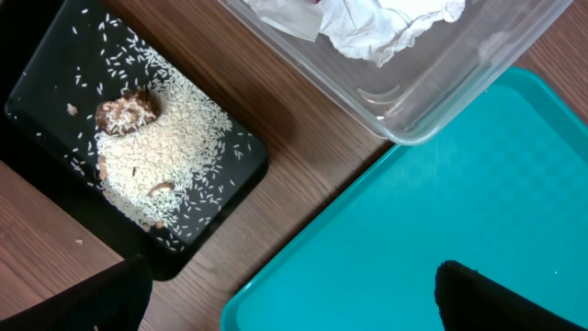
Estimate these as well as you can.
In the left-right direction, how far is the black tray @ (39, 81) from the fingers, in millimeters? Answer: 269 millimeters left
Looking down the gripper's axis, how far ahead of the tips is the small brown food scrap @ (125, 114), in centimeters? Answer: approx. 20.6 centimeters
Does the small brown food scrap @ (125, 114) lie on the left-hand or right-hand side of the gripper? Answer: left
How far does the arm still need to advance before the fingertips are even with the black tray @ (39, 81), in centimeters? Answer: approx. 24.8 centimeters
